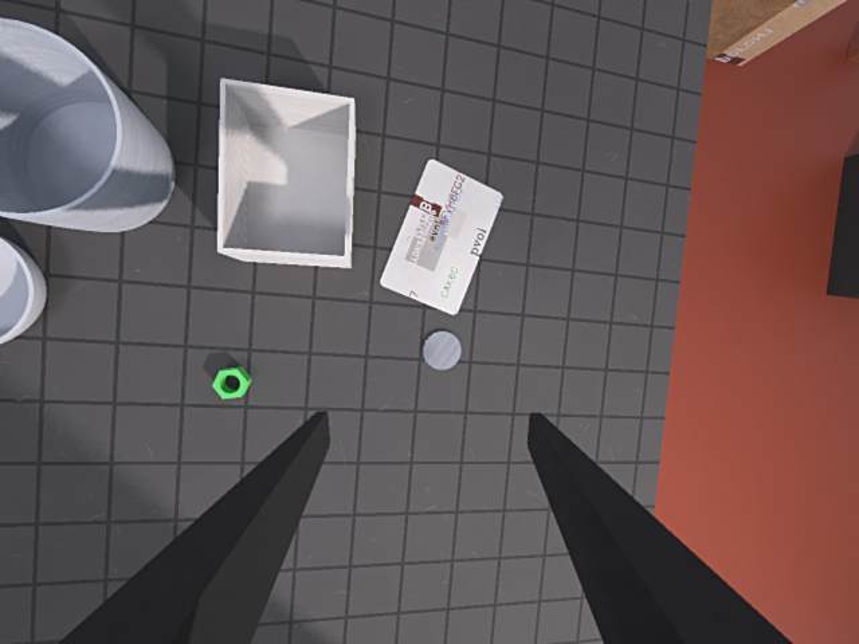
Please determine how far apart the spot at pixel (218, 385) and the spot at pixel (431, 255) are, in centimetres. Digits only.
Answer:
14.7
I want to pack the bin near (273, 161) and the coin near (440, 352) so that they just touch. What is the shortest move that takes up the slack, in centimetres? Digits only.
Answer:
6.6
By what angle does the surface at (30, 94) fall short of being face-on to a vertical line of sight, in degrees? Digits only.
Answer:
85
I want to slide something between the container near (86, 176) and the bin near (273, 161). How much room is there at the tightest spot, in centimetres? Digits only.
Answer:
3.3
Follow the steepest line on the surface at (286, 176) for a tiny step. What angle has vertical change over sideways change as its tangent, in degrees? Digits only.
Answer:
0
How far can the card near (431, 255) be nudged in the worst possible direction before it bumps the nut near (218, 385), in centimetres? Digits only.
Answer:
9.6
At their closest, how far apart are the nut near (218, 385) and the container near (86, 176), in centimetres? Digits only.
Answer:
8.9
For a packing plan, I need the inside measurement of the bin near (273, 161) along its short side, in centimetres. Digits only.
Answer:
5.7
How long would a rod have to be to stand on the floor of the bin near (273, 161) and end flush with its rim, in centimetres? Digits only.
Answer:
3.7
